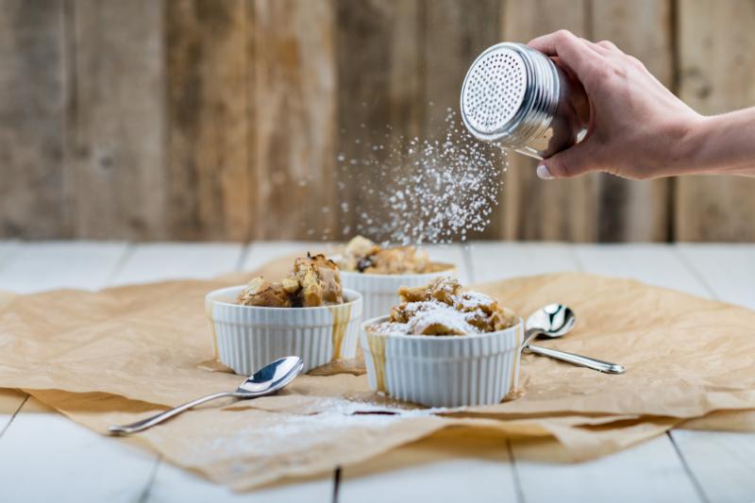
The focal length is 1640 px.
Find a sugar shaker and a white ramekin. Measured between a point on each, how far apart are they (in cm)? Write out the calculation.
Sugar shaker: pixel (523, 101), depth ≈ 99.7 cm
White ramekin: pixel (443, 365), depth ≈ 93.9 cm
Offset in the image plane ≈ 16.4 cm
Depth offset = 99.7 − 93.9 = 5.8 cm
Straight-line distance = √(offset in the image plane² + depth offset²) = √(16.4² + 5.8²) = 17.4 cm
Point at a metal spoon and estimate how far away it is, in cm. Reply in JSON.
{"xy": [243, 393], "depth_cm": 95.1}
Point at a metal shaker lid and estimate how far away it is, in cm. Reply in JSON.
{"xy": [494, 91], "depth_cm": 102.3}
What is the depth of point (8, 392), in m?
0.978
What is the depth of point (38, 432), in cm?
92.5
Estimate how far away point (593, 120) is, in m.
1.010
